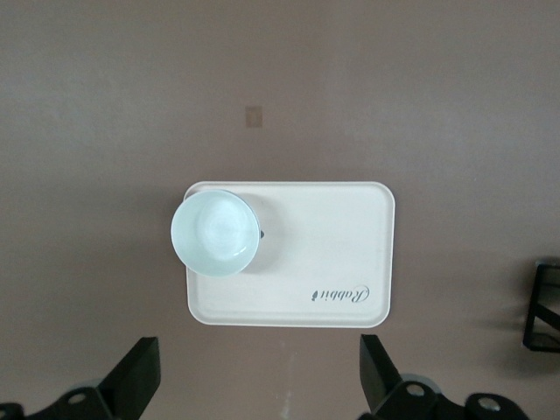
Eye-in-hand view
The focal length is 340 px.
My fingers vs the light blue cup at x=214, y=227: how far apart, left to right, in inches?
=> 3.5 inches to the left
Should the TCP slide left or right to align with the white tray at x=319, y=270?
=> Right
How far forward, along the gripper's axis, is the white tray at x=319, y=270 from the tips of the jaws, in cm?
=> ~34.0 centimeters
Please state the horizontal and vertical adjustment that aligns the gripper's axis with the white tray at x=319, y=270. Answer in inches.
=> 2.6 inches to the right, then 2.1 inches down
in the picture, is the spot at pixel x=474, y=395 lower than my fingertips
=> Yes
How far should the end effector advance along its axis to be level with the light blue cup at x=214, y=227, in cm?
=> ~32.8 centimeters
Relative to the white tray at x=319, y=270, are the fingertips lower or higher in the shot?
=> Lower
